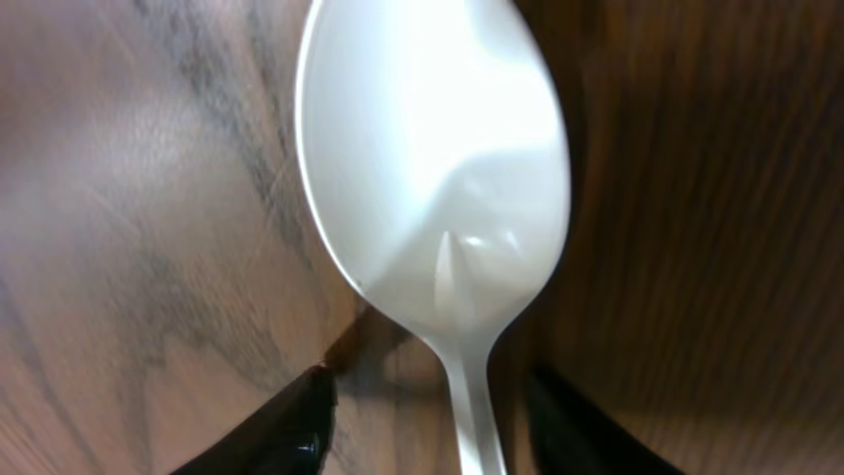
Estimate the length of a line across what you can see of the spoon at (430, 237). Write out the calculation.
Physical size ≈ 4.1 cm
Opposite edges: (322, 237), (565, 237)
Size in the image = 565 − 322 = 243 px
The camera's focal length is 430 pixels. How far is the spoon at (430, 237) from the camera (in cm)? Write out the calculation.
Distance = focal length × physical size ÷ size in the image = 430 × 4.1 ÷ 243 = 7.3 cm
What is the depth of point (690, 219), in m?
0.073
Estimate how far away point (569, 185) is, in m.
0.069
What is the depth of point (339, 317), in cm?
8.9
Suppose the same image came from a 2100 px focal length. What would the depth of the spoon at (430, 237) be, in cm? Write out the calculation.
Distance = focal length × physical size ÷ size in the image = 2100 × 4.1 ÷ 243 = 35.4 cm
